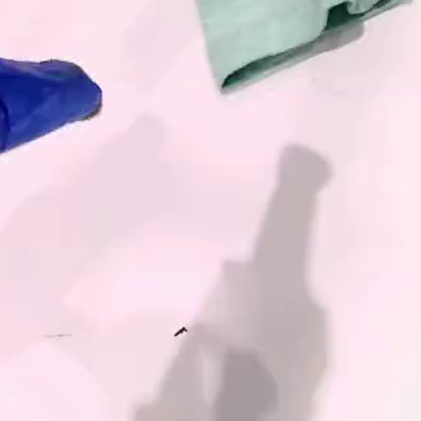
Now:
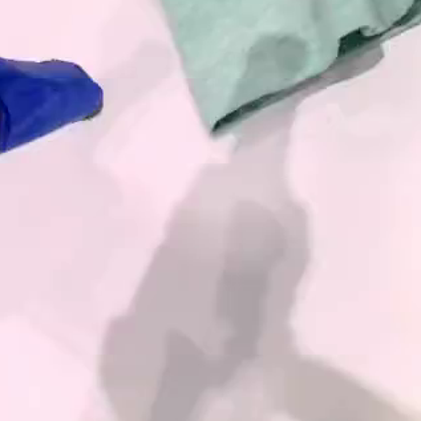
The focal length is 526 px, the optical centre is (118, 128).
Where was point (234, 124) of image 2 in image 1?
[241, 81]
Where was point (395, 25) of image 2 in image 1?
[374, 7]
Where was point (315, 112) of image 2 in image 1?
[306, 73]
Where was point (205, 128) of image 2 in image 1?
[216, 83]
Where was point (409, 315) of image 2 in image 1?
[363, 236]
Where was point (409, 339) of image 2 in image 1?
[361, 255]
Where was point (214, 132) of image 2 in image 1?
[224, 87]
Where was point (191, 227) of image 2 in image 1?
[197, 165]
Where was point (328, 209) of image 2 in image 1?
[308, 150]
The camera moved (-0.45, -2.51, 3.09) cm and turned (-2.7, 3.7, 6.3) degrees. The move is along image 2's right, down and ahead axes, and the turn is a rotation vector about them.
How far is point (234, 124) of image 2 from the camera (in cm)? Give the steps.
In image 1: (241, 81)
Lens distortion: small
Corrected for the turn = (241, 81) rotated by (2.7, -3.7, -6.3) degrees = (199, 45)
Disparity in y = 45 - 124 = -79 px
Pixels from centre = 45 - 128 = -83 px
Depth = (focal length * move down - pixels from centre * move ahead) / disparity = (526 * (-2.51) - (-83) * 3.09) / (-79) = (-1320.26 - (-256.47)) / (-79) = -1063.79 / (-79) = 13.5 cm
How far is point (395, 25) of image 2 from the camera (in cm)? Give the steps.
In image 1: (374, 7)
Lens distortion: small
Corrected for the turn = (374, 7) rotated by (2.7, -3.7, -6.3) degrees = (321, -41)
Disparity in x = 321 - 395 = -74 px
Pixels from centre = 321 - 118 = 203 px
Depth = (focal length * move right - pixels from centre * move ahead) / disparity = (526 * (-0.45) - 203 * 3.09) / (-74) = (-236.7 - 627.27) / (-74) = -863.97 / (-74) = 11.7 cm
